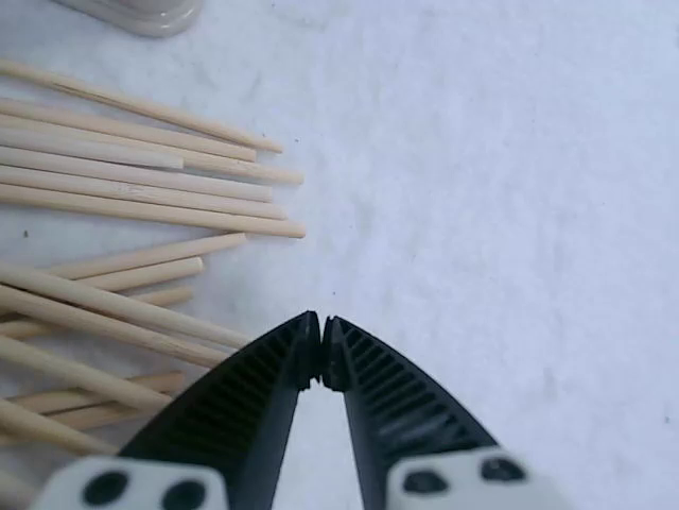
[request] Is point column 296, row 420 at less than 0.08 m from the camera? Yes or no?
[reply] no
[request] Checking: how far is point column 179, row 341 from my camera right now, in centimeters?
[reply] 14.2 cm
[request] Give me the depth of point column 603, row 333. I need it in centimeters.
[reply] 19.8 cm
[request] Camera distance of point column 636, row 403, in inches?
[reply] 7.6 in
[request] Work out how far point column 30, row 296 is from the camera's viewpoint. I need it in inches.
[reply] 5.1 in
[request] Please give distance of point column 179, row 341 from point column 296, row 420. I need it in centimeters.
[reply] 4.4 cm
